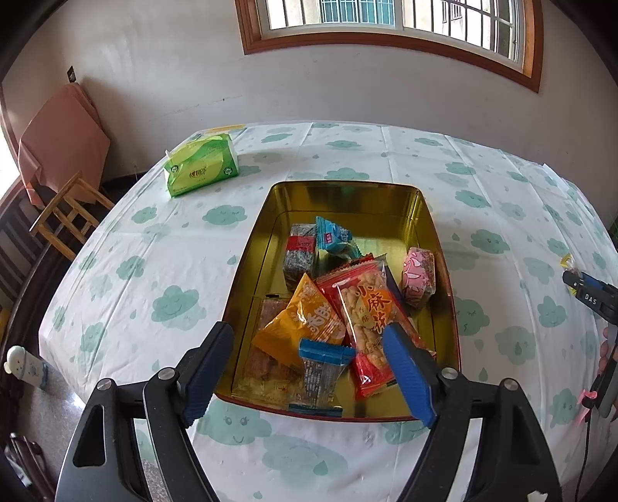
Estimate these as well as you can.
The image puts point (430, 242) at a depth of 21.1 cm.
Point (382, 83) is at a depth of 84.8 cm.
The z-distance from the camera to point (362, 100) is 94.6 cm.
